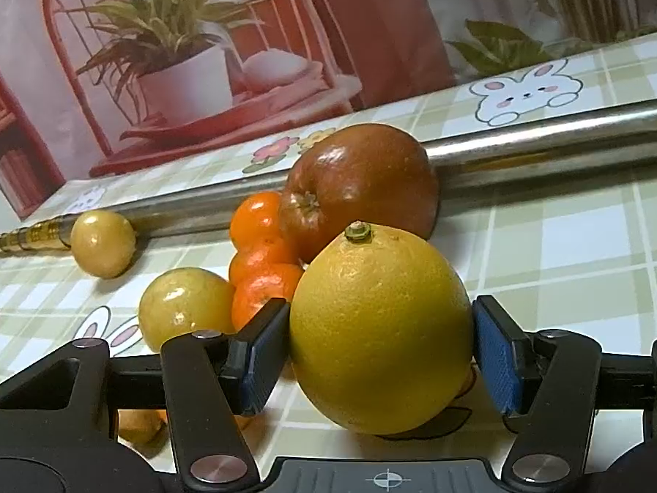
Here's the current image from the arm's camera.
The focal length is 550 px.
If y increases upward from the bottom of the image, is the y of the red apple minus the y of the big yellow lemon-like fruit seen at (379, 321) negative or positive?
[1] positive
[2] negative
[1]
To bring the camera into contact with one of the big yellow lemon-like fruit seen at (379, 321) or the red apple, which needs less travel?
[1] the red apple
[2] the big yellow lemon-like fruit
[2]
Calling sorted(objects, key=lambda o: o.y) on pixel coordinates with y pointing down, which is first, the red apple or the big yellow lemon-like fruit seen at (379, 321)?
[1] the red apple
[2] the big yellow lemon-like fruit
[1]
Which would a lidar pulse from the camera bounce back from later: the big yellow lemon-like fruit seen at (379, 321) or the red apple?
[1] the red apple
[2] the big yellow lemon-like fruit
[1]
